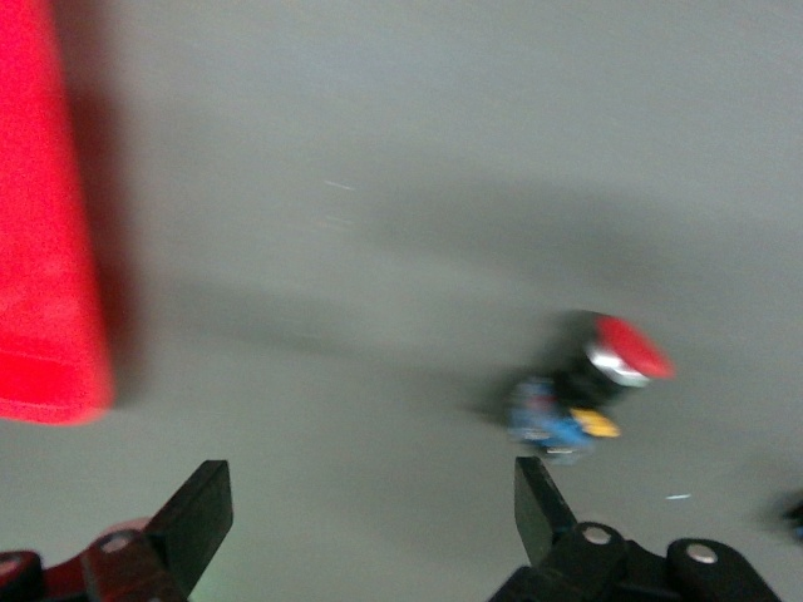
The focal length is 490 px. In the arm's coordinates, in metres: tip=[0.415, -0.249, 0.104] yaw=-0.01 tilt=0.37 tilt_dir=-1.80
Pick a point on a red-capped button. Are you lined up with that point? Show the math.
Red-capped button: pixel (620, 335)
Where the gripper would land: (402, 332)
Gap right in the picture ≈ 0.108 m
Gap up in the picture ≈ 0.009 m
Picture right, in the arm's axes = (cos(yaw), sin(yaw)) = (cos(-0.01), sin(-0.01)) = (1.000, -0.010)
Picture up, in the arm's axes = (-sin(yaw), cos(yaw)) = (0.010, 1.000)
Move = gap right * picture right + gap up * picture up = 0.108 * (1.000, -0.010) + 0.009 * (0.010, 1.000) = (0.108, 0.008) m
Goal = tip + move = (0.415, -0.249) + (0.108, 0.008) = (0.523, -0.241) m
Distance to move = sqrt(0.108^2 + 0.008^2) = 0.108 m
Lined up (within 0.02 m)? 0.108 >= 0.02, so no
